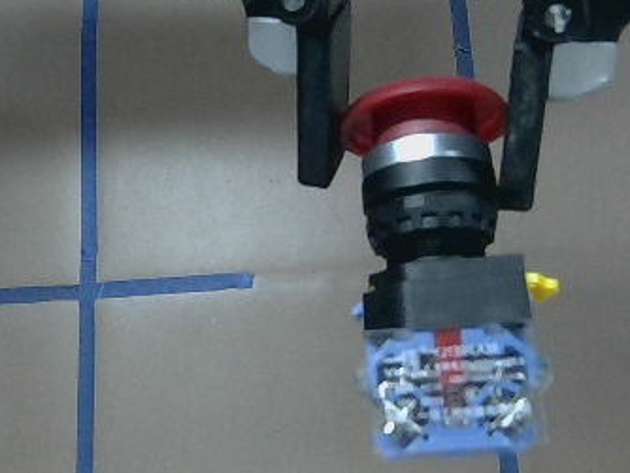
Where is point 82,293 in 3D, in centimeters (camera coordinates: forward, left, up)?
(52.7, 14.1, -3.4)

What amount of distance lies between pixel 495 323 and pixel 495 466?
30.5 cm

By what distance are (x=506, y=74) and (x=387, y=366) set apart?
365mm

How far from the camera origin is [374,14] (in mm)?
550

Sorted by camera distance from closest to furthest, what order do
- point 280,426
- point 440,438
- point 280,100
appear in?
point 440,438
point 280,426
point 280,100

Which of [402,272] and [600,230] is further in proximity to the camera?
[600,230]

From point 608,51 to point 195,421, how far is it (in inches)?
14.65

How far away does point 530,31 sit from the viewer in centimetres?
18.7

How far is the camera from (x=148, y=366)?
0.512m

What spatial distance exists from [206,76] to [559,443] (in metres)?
0.303

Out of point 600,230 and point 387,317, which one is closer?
point 387,317

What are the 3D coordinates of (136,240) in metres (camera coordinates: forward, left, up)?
(0.531, 0.109, -0.002)

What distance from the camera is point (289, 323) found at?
1.674ft

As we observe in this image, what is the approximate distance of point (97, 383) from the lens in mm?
513

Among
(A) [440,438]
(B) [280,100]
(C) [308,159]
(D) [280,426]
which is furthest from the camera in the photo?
(B) [280,100]

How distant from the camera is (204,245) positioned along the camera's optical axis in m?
0.526

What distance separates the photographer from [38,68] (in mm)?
564

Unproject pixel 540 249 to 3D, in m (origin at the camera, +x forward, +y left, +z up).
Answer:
(0.506, -0.130, -0.007)

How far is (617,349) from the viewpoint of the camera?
1.605 ft

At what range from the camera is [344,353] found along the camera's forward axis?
0.503 m

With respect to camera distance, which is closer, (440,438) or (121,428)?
(440,438)

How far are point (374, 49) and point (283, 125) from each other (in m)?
0.075

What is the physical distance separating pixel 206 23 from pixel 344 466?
0.947 feet
